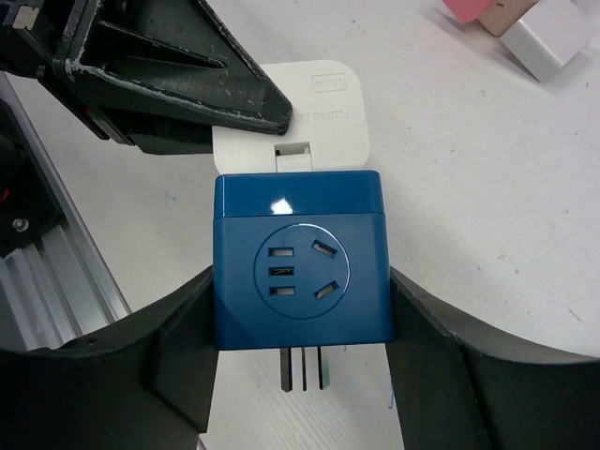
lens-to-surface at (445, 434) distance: 0.080 m.
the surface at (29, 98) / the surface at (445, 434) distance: 0.542 m.
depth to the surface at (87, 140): 0.395 m.
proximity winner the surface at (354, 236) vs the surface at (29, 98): The surface at (354, 236).
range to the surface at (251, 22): 0.418 m.
